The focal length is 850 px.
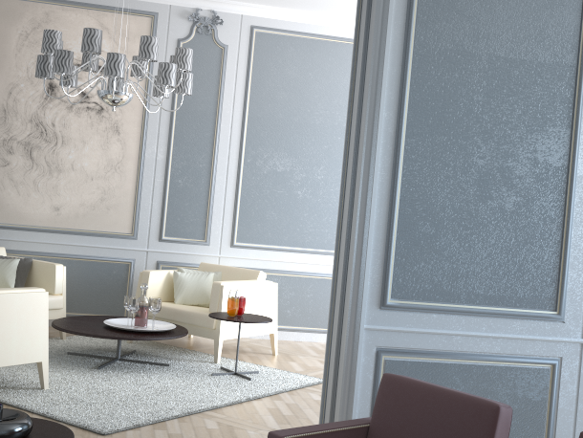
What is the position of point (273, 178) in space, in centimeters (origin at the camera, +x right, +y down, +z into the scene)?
(-15, -34, 706)

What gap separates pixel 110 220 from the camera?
22.3 feet

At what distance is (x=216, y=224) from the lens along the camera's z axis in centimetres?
698

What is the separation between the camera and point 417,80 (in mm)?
3467

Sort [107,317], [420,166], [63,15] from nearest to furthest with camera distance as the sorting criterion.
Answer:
[420,166], [107,317], [63,15]

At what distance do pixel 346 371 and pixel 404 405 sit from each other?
0.87 metres

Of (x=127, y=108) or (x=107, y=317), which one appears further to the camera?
(x=127, y=108)

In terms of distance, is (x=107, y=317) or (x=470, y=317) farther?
(x=107, y=317)

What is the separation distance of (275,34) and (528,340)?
4143 millimetres

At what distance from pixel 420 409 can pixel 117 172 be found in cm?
471

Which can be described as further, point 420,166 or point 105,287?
point 105,287

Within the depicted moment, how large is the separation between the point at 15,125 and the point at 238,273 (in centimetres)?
211

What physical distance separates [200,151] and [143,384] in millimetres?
2501

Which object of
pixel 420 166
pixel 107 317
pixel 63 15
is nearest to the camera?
pixel 420 166

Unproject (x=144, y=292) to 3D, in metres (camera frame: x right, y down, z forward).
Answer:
(-0.96, 0.48, 5.56)

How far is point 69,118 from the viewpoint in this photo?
6.71 meters

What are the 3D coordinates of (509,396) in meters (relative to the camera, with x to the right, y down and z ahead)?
(0.92, 0.75, 3.59)

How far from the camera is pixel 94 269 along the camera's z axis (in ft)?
22.3

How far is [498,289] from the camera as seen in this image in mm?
3570

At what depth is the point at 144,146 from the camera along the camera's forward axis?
6834 mm

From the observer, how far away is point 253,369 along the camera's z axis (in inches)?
225

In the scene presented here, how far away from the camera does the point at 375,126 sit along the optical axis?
3.45m

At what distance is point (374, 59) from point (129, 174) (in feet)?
12.4
